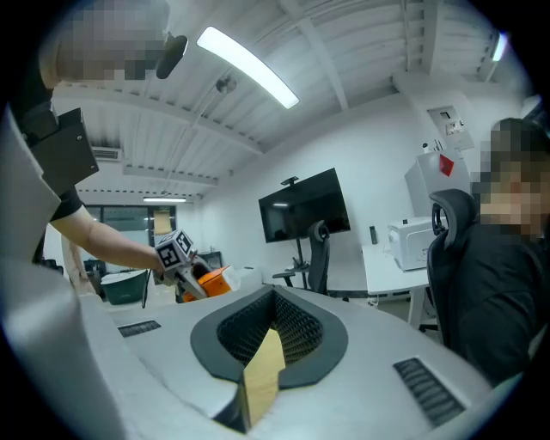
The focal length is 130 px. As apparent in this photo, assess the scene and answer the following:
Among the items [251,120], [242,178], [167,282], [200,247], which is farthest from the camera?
[200,247]

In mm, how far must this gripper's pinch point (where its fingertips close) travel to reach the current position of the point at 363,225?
2633

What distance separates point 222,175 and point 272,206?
331.0 cm

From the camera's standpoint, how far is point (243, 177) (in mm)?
4044

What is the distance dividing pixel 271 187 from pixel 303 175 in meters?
0.91

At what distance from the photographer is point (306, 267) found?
2.14 metres

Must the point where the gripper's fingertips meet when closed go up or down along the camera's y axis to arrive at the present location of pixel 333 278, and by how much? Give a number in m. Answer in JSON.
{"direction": "down", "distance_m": 1.172}

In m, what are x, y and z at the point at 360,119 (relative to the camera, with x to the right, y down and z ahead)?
(1.909, -2.094, 1.929)

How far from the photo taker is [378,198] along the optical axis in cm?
188.6

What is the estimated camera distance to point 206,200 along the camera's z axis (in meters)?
5.67

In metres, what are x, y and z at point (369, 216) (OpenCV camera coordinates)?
(1.830, -0.069, 1.998)

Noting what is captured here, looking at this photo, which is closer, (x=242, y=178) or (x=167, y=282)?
(x=167, y=282)

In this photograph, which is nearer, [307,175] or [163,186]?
[307,175]

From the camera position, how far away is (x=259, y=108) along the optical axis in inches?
88.81

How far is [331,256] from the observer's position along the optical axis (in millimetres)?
2428

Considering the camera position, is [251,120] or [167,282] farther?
[251,120]

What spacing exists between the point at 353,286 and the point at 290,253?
5.139 feet

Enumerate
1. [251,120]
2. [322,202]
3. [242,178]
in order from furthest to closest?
1. [242,178]
2. [251,120]
3. [322,202]

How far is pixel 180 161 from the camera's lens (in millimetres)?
3414

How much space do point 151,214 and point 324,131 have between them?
717.8 centimetres

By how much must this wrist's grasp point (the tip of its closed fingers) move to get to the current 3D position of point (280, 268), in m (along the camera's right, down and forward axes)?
(0.320, 1.197, 3.078)

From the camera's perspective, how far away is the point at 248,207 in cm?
389.7

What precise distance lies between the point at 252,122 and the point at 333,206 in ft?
8.63

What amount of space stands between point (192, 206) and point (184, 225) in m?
1.07

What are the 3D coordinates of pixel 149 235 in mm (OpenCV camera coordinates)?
(-5241, 664, 4463)

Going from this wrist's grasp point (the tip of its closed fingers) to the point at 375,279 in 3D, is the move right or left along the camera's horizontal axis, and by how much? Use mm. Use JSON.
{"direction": "right", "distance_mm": 820}

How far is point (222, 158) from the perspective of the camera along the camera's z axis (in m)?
3.79
